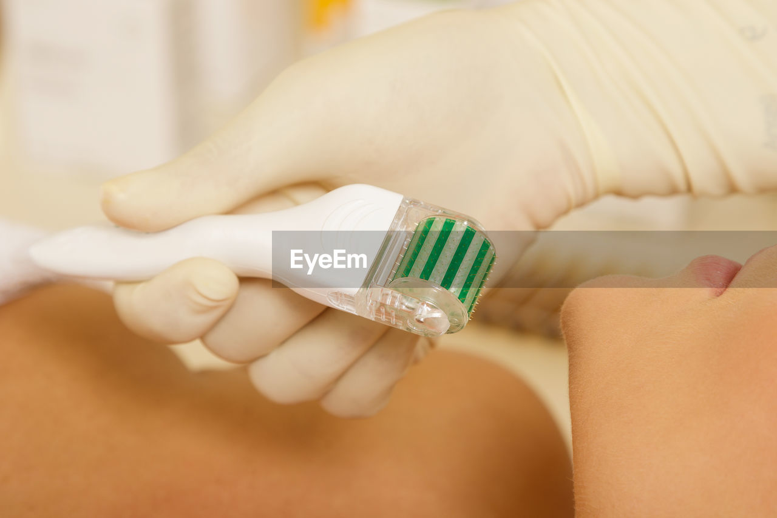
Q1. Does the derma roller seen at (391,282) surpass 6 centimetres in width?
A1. no

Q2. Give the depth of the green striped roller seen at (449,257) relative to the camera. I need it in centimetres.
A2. Looks like 23.7 centimetres.

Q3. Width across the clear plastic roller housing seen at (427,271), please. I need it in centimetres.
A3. I'd estimate 3.0 centimetres.

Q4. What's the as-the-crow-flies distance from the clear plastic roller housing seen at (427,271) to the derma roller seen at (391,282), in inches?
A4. Close to 0.4 inches.

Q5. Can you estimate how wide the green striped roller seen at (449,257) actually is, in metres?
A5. Approximately 0.022 metres.

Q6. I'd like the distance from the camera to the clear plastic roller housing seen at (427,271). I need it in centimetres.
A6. The clear plastic roller housing seen at (427,271) sits about 23.7 centimetres away.

